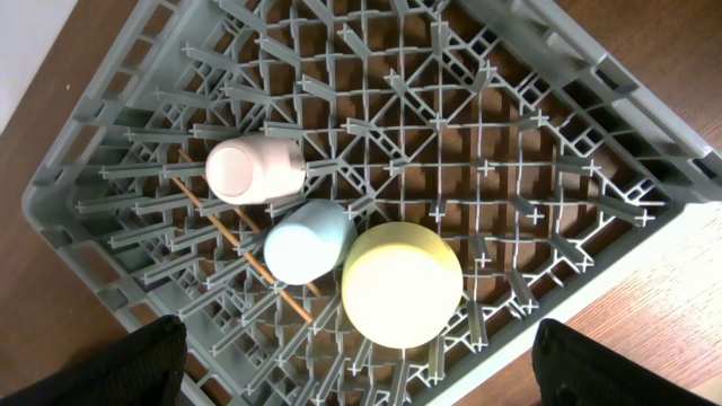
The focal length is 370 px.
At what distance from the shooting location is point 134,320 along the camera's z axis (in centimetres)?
39.4

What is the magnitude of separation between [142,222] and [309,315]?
0.255 metres

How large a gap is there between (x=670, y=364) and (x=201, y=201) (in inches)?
20.78

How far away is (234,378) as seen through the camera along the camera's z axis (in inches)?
16.68

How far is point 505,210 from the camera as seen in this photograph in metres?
0.372

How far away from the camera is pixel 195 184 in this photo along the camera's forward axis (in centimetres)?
44.1

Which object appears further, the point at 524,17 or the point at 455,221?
the point at 455,221

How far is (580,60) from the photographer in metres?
0.284

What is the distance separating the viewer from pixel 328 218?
1.147 ft

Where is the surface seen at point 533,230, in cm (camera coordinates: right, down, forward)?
(17.7, 2.9, 36.8)

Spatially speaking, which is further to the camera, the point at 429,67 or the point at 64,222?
the point at 64,222

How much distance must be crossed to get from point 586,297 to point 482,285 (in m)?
0.095

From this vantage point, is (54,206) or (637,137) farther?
(54,206)

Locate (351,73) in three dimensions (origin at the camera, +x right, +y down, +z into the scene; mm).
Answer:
(-7, -135, 385)

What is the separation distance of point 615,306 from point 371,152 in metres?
0.290

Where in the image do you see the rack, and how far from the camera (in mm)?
(542, 169), 359 mm

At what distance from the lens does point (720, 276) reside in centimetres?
33.8

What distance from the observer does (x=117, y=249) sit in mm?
452

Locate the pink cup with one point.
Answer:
[254, 169]
